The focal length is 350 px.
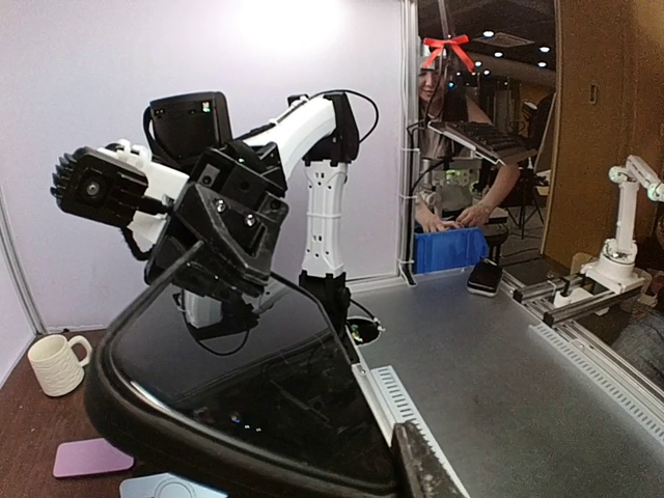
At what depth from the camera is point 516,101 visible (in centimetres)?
351.3

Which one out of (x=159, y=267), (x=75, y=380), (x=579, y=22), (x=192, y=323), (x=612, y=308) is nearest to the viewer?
(x=192, y=323)

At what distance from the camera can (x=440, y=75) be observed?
581mm

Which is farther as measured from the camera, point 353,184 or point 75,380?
point 353,184

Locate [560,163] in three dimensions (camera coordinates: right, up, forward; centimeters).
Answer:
(183.6, 80.4, 245.9)

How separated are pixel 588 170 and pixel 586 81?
0.704m

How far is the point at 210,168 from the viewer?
0.212 metres

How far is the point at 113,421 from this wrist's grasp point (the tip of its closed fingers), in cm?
6.6

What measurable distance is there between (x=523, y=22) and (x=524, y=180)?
1990 mm

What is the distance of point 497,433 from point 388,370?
21.8 centimetres

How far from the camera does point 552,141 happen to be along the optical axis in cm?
261.0

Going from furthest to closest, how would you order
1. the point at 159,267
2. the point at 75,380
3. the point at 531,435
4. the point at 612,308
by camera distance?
the point at 612,308 > the point at 75,380 > the point at 531,435 > the point at 159,267

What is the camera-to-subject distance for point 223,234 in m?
0.172

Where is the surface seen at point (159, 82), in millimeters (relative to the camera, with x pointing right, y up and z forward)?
(-378, 367, 595)

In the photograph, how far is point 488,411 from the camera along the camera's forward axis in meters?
0.477

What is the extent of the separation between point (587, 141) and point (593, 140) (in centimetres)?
6.5

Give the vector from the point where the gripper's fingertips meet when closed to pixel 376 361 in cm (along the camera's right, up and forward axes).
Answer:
(6.1, -13.1, 51.6)

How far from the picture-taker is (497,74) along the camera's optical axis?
346.2 centimetres

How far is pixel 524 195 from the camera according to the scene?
3509mm

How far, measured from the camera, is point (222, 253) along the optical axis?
164 mm

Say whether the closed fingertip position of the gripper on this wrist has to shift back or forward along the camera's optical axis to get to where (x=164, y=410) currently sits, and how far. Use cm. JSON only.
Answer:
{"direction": "back", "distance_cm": 4.0}

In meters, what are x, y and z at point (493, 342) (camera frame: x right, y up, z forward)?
(0.299, -0.164, 0.632)

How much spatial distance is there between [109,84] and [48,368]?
1.902ft

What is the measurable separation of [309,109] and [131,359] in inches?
17.48

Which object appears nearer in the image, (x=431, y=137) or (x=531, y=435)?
(x=531, y=435)

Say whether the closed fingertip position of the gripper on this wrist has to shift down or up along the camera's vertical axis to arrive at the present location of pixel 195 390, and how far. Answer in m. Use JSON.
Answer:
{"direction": "up", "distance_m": 0.026}

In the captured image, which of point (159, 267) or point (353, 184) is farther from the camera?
point (353, 184)
